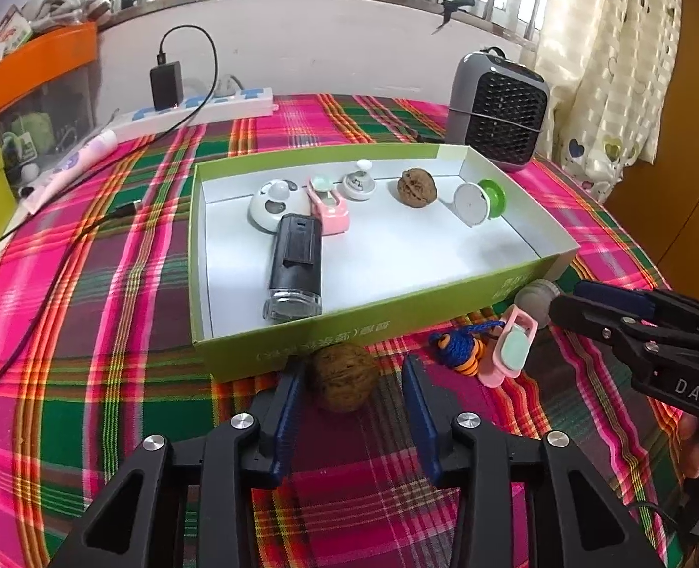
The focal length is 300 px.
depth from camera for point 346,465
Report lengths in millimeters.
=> around 108 mm
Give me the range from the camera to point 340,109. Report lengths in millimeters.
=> around 394 mm
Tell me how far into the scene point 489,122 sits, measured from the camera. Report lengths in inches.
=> around 10.3 in
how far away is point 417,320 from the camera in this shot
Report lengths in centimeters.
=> around 14.3 cm
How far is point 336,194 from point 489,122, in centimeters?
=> around 20.3 cm
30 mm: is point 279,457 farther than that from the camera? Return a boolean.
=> true
